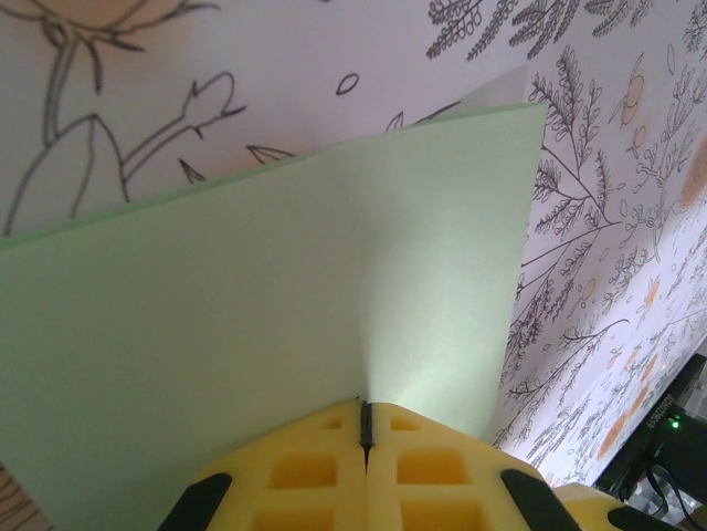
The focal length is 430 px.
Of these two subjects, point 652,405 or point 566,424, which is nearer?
point 566,424

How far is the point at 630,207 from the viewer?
0.155 m

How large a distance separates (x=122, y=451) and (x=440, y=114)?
0.242 ft

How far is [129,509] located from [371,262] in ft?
0.181

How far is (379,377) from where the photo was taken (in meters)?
0.093

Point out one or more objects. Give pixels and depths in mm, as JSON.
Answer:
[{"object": "paper", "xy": [277, 288], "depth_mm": 67}]

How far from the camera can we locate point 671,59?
5.10 inches

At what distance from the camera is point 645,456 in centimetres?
38.4

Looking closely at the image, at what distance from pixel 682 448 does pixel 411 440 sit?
1.377 feet

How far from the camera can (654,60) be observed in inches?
4.85

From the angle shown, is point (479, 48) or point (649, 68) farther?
point (649, 68)

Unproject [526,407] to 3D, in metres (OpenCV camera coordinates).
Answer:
(0.065, 0.054, 0.164)

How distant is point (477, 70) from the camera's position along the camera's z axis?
7.8 centimetres

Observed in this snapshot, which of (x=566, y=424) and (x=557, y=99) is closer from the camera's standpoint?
(x=557, y=99)

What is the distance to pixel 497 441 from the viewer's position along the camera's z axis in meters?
0.158

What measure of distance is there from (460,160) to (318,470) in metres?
0.061

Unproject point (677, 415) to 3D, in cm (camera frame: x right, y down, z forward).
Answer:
(28.9, 13.5, 38.5)

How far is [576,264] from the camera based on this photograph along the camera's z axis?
0.142 m
